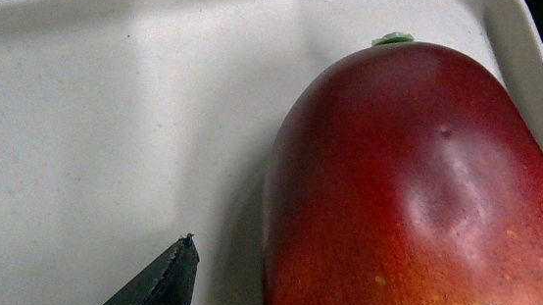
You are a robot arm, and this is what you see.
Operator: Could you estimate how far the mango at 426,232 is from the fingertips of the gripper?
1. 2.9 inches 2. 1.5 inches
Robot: 2.
